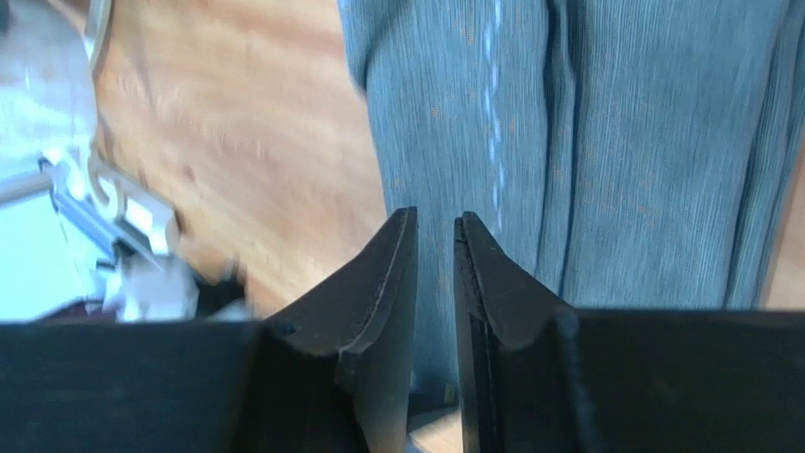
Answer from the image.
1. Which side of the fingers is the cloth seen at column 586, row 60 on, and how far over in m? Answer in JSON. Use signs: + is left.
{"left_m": -0.053}
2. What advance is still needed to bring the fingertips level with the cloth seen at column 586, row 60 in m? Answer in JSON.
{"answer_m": 0.068}
